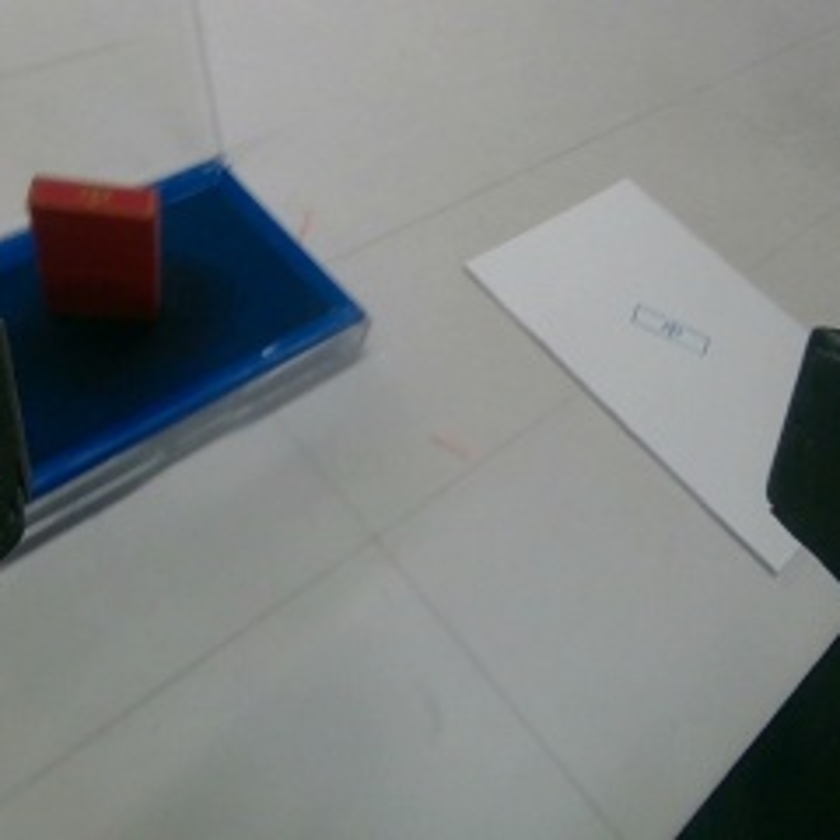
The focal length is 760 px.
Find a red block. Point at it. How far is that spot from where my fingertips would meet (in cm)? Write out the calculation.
Where the fingertips would meet: pixel (380, 387), depth ≈ 10.8 cm
Red block: pixel (96, 246), depth ≈ 20.4 cm
Ahead = object depth - fingertip depth = 20.4 - 10.8 = 9.6 cm
Right of the fingertips ≈ -7.2 cm
Down from the fingertips ≈ -4.2 cm
Distance = √(ahead² + right² + down²) = √(9.6² + (-7.2)² + (-4.2)²) = 12.7 cm
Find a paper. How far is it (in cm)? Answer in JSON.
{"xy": [656, 351], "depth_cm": 28.1}
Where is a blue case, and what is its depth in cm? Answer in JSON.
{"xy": [306, 302], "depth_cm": 24.5}
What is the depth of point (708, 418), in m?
0.268
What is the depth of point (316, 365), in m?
0.247
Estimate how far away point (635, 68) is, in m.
0.387
